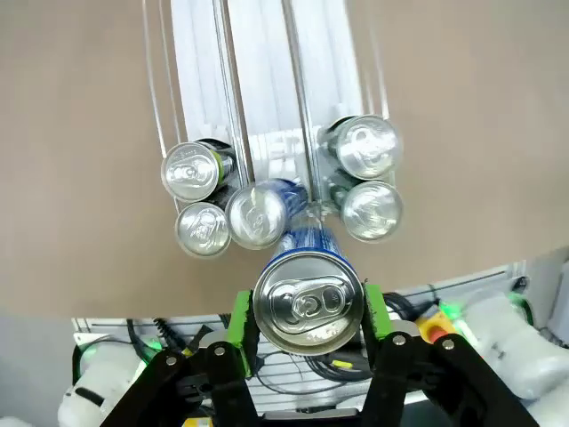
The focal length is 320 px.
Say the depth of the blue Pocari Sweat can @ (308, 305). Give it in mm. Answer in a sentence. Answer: The blue Pocari Sweat can @ (308, 305) has a depth from the camera of 131 millimeters.
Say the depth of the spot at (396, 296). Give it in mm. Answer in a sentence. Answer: The spot at (396, 296) has a depth from the camera of 588 millimeters.
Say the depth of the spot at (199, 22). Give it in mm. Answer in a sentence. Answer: The spot at (199, 22) has a depth from the camera of 333 millimeters.
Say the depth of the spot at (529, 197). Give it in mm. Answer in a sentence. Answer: The spot at (529, 197) has a depth from the camera of 392 millimeters.
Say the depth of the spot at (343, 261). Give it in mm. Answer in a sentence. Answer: The spot at (343, 261) has a depth from the camera of 133 millimeters.
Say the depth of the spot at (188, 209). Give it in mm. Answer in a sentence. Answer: The spot at (188, 209) has a depth from the camera of 274 millimeters.
